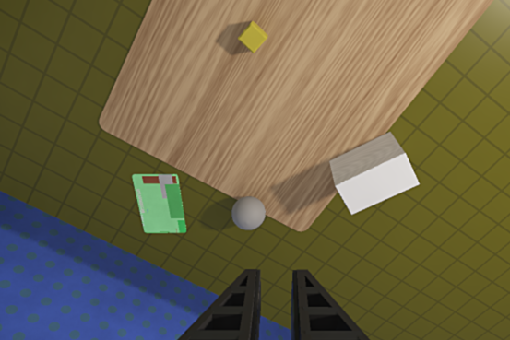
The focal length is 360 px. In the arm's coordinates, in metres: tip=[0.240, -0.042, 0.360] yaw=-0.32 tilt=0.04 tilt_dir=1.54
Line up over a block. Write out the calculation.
Block: at (253, 37)
Spot straight below the gripper: (284, 77)
Error right in the picture ≈ -0.031 m
Error up in the picture ≈ 0.042 m
Picture right, in the arm's axes = (cos(yaw), sin(yaw)) = (cos(-0.32), sin(-0.32)) = (0.949, -0.315)
Picture up, in the arm's axes = (-sin(yaw), cos(yaw)) = (0.315, 0.949)
Move = error right × picture right + error up × picture up = -0.031 × (0.949, -0.315) + 0.042 × (0.315, 0.949) = (-0.016, 0.050) m
Goal = tip + move = (0.240, -0.042) + (-0.016, 0.050) = (0.224, 0.008) m
Length of the move = √((-0.016)² + 0.050²) = 0.052 m
Lined up before the move (within 0.02 m)? 0.052 ≥ 0.02, so no
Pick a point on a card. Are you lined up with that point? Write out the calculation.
Card: at (160, 203)
Spot straight below the gripper: (284, 77)
Error right in the picture ≈ -0.150 m
Error up in the picture ≈ -0.162 m
Picture right, in the arm's axes = (cos(yaw), sin(yaw)) = (cos(-0.32), sin(-0.32)) = (0.949, -0.315)
Picture up, in the arm's axes = (-sin(yaw), cos(yaw)) = (0.315, 0.949)
Move = error right × picture right + error up × picture up = -0.150 × (0.949, -0.315) + (-0.162) × (0.315, 0.949) = (-0.193, -0.106) m
Goal = tip + move = (0.240, -0.042) + (-0.193, -0.106) = (0.047, -0.148) m
Length of the move = √((-0.193)² + (-0.106)²) = 0.220 m
Lined up (within 0.02 m)? 0.220 ≥ 0.02, so no
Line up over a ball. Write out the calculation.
Ball: at (248, 213)
Spot straight below the gripper: (284, 77)
Error right in the picture ≈ -0.036 m
Error up in the picture ≈ -0.148 m
Picture right, in the arm's axes = (cos(yaw), sin(yaw)) = (cos(-0.32), sin(-0.32)) = (0.949, -0.315)
Picture up, in the arm's axes = (-sin(yaw), cos(yaw)) = (0.315, 0.949)
Move = error right × picture right + error up × picture up = -0.036 × (0.949, -0.315) + (-0.148) × (0.315, 0.949) = (-0.081, -0.129) m
Goal = tip + move = (0.240, -0.042) + (-0.081, -0.129) = (0.159, -0.171) m
Length of the move = √((-0.081)² + (-0.129)²) = 0.152 m
Lined up before the move (within 0.02 m)? 0.152 ≥ 0.02, so no
